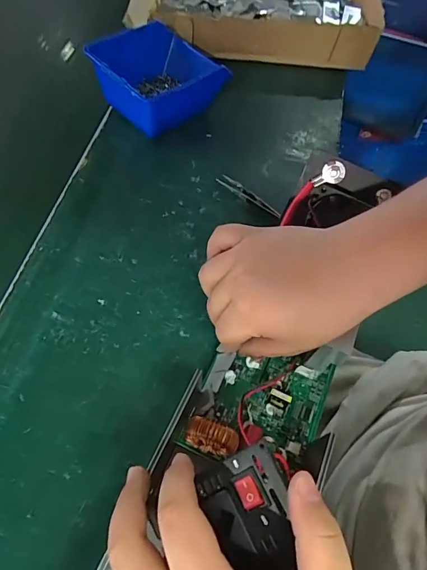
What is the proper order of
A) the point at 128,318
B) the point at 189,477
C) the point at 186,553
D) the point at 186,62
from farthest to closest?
1. the point at 186,62
2. the point at 128,318
3. the point at 189,477
4. the point at 186,553

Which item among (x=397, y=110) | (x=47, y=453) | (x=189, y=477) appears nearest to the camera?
(x=189, y=477)

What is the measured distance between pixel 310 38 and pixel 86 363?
0.519 metres

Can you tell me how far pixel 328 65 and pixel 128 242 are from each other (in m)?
0.409

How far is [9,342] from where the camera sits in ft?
1.112

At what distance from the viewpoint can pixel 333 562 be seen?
0.566 ft

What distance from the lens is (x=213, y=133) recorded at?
48.9 cm

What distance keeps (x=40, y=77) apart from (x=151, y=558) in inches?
52.79

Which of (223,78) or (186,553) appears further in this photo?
(223,78)

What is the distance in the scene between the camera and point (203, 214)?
42.8cm

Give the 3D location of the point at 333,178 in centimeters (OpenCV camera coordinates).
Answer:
(10.7, -9.6, 35.9)

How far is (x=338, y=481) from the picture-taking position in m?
0.365

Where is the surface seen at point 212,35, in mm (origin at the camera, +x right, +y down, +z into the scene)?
(-2, -333, 536)

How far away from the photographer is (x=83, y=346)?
34.4 cm

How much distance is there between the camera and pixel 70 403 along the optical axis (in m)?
0.319

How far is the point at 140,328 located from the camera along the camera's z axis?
354mm

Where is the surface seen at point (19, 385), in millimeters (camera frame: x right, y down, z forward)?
(-156, 81, 323)

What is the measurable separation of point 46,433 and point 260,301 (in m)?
0.195

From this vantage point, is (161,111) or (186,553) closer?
(186,553)

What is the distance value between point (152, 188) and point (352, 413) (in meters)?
0.319

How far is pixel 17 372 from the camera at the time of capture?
0.328 m

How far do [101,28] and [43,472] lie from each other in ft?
3.322
